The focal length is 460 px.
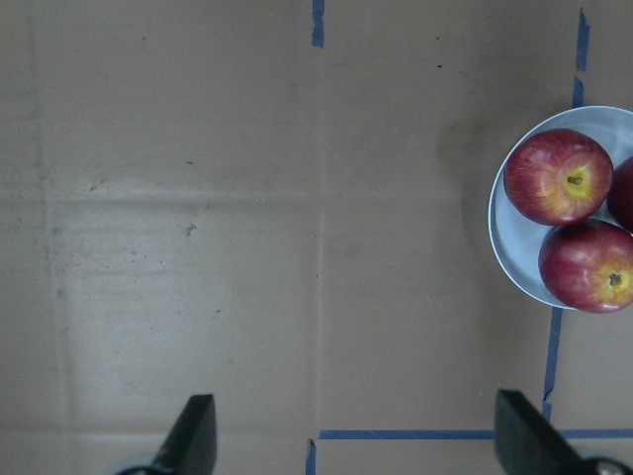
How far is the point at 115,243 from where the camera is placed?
1.385 ft

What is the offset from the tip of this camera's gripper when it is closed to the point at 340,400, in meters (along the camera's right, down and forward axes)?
(0.007, 0.104, 0.291)

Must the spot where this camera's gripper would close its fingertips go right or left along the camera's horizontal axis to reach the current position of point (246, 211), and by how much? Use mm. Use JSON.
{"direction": "left", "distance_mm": 80}

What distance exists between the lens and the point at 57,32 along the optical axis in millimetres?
392

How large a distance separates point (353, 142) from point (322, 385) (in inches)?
9.28

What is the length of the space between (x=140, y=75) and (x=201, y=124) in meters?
0.066

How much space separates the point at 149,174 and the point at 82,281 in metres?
0.121

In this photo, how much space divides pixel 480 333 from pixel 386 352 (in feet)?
0.305

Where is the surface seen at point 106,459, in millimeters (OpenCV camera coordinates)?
(-217, 226, 457)

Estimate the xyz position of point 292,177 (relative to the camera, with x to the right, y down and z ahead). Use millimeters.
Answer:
(-28, -52, 416)

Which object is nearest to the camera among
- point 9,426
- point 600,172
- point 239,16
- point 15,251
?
point 600,172

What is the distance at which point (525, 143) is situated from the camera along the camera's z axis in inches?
14.67

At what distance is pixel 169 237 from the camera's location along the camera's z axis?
1.386 ft

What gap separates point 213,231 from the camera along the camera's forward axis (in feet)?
1.385

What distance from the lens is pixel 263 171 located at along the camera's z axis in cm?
41.4

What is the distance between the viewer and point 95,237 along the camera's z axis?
0.421 meters

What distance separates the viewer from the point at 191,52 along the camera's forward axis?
397 mm

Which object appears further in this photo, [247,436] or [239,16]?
[247,436]

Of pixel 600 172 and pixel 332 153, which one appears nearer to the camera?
pixel 600 172

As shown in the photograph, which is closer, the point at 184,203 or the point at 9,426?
the point at 184,203

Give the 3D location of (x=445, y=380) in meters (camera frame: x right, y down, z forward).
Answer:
(0.121, 0.144, 0.450)

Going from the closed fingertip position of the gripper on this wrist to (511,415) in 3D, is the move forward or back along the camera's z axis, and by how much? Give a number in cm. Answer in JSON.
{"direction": "back", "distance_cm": 2.6}

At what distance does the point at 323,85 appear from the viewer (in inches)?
15.89

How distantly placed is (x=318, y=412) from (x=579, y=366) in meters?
0.261

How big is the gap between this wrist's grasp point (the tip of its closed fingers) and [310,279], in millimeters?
273

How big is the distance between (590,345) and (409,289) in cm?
19.0

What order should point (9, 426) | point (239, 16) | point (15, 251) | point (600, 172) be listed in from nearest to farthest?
point (600, 172) < point (239, 16) < point (15, 251) < point (9, 426)
